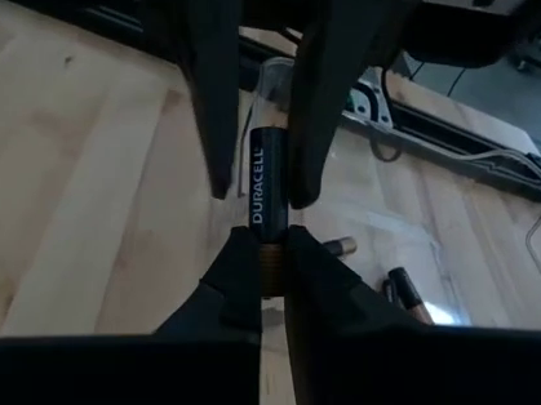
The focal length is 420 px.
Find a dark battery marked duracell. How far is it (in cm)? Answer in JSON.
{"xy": [267, 138], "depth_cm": 10.8}
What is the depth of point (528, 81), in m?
3.56
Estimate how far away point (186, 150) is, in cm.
35.3
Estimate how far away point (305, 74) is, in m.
0.12
